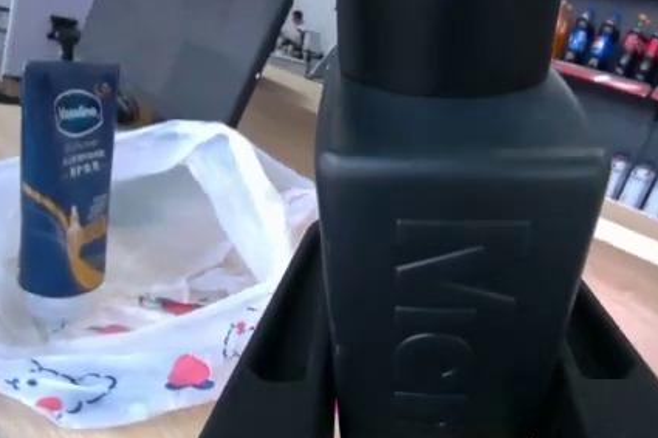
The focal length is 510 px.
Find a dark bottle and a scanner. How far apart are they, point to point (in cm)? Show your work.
Dark bottle: at (449, 280), depth ~ 6.4 cm
Scanner: at (440, 336), depth ~ 7.0 cm
Gap in the image plane ~ 0.8 cm
Depth gap = 7.0 - 6.4 = 0.6 cm
Distance = sqrt(gap in the image plane**2 + depth gap**2) = sqrt(0.8**2 + 0.6**2) = 1.0 cm
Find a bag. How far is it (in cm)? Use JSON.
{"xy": [229, 220], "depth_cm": 44.9}
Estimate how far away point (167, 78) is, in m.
0.648
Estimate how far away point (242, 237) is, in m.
0.440
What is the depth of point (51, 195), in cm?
33.7
